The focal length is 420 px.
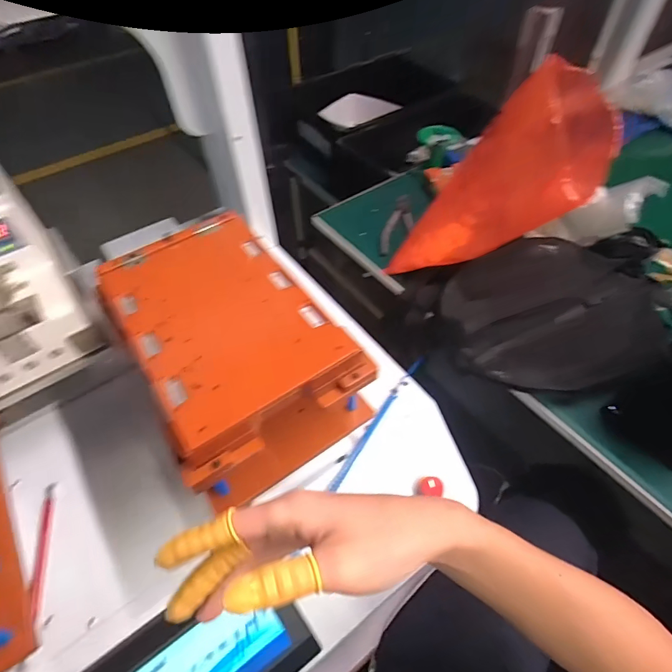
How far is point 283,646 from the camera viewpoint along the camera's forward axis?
439 mm

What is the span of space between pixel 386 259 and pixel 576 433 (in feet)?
1.163

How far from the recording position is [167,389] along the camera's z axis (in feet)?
1.138

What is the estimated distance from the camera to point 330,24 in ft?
4.902

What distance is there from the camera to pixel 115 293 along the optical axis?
418 mm

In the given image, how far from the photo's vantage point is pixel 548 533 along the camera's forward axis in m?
0.533

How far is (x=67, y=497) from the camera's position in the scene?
1.525 ft

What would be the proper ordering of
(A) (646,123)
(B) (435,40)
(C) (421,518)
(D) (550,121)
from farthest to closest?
(B) (435,40), (A) (646,123), (D) (550,121), (C) (421,518)

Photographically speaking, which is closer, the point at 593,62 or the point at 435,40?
the point at 593,62

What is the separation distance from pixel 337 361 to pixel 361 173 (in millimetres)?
969

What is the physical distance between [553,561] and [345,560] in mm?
156

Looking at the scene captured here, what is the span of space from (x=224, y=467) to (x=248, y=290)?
0.168 metres

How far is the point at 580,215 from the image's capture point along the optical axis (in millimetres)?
607

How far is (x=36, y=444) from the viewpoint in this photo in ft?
1.637

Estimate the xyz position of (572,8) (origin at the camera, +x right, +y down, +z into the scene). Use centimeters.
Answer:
(52.3, -72.4, 92.6)

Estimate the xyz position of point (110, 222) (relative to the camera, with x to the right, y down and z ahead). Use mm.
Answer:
(-736, -372, 1369)

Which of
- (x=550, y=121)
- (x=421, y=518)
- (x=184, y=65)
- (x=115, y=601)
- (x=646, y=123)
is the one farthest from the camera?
(x=646, y=123)

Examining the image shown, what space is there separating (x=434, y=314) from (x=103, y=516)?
45.9cm

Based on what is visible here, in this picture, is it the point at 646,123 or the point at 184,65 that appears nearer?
the point at 184,65

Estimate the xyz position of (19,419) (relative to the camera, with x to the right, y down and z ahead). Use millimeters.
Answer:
(-394, 104, 521)

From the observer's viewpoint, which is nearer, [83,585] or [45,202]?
[83,585]

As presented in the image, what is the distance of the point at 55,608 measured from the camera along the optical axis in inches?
15.73

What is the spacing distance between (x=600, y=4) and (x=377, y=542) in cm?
117.7
